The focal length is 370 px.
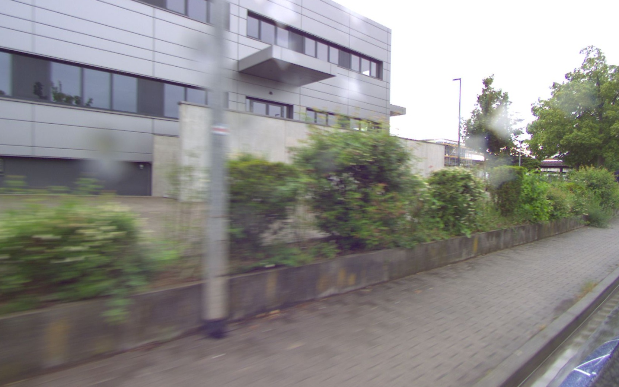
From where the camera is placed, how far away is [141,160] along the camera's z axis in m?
14.3

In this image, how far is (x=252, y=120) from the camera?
1449 cm

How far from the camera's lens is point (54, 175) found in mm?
12448

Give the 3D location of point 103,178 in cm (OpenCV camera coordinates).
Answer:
(-172, -12, 299)

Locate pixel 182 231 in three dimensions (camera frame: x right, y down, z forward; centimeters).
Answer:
(-124, 35, 354)

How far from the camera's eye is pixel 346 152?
179 inches

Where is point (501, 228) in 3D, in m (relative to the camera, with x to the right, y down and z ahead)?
(4.07, 0.72, 8.13)

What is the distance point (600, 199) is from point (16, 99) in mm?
22281

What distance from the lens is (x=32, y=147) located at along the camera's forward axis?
38.8 feet

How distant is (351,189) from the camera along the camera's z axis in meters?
4.48

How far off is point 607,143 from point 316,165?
32.4 metres

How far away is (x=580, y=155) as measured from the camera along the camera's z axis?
3164 centimetres

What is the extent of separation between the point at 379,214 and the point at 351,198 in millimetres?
646

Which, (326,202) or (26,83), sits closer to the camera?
(326,202)

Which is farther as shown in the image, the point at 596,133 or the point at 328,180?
the point at 596,133

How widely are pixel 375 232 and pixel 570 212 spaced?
8.93m

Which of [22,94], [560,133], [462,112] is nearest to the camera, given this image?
[22,94]

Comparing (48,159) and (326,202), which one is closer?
(326,202)

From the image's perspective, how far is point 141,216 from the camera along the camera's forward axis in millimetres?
3314

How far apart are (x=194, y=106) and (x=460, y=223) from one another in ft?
31.6

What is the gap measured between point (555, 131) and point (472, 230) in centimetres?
2859

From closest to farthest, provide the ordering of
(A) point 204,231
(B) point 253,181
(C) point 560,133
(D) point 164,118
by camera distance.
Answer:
1. (B) point 253,181
2. (A) point 204,231
3. (D) point 164,118
4. (C) point 560,133

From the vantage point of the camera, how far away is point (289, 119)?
51.9 ft
